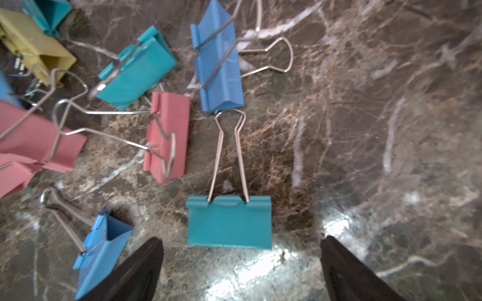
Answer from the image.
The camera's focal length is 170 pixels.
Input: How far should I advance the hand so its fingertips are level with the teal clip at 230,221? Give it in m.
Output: 0.009 meters
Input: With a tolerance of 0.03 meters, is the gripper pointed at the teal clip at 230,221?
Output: yes
